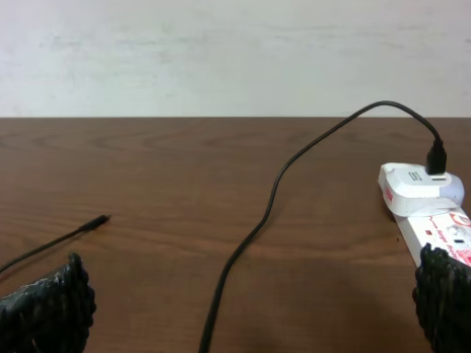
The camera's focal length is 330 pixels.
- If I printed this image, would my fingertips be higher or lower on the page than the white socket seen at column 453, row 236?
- lower
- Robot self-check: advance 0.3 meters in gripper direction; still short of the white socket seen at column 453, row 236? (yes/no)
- no
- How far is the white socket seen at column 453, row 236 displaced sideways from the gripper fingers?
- 18.7 centimeters right
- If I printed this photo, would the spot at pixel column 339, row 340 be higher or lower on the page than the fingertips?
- lower
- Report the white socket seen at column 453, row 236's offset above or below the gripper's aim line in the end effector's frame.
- 10.9 centimeters down
